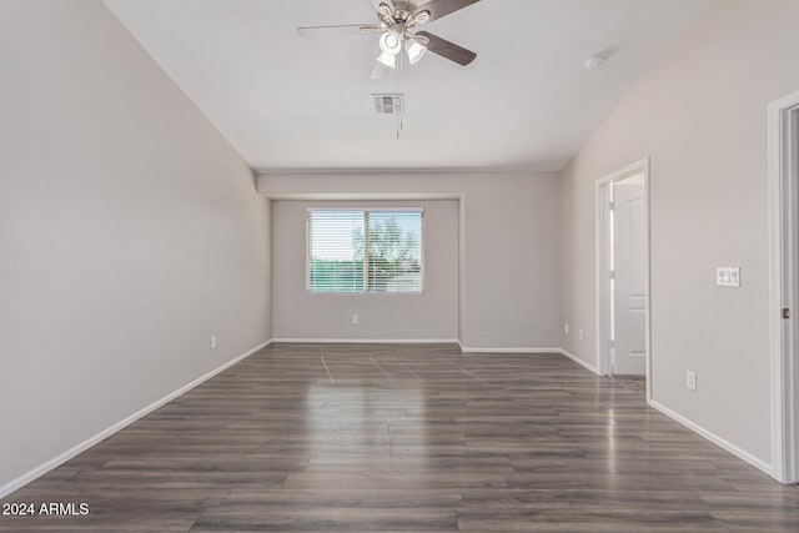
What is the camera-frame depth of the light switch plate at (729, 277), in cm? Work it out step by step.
Edge pixels: (715, 277), (740, 277)
Actual span across the view ≈ 15.9 cm
Span in pixels = 740 - 715 = 25 px
Focal length ≈ 410 px
Depth = focal length · actual span / span in pixels = 410 · 15.9 / 25 = 260.8 cm
